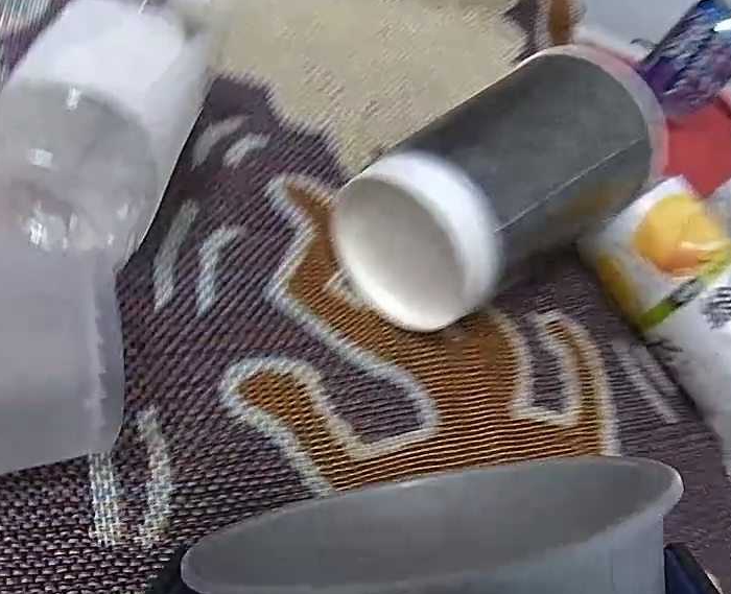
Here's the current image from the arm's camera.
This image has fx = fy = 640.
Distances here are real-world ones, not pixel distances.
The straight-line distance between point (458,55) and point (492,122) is 18 centimetres.
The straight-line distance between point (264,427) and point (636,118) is 20 centimetres.
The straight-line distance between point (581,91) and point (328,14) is 17 centimetres.
